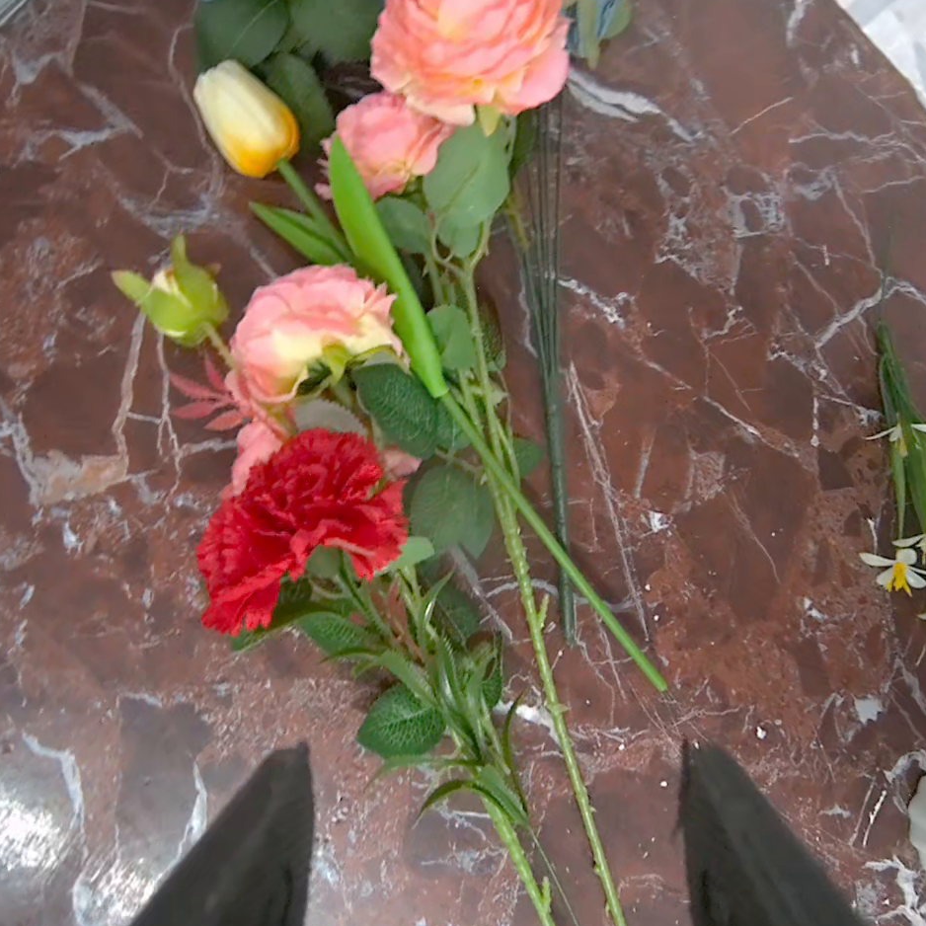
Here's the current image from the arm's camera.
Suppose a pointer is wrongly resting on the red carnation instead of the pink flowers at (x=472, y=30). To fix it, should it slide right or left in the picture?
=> right
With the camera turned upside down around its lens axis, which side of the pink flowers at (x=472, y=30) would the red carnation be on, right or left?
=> right
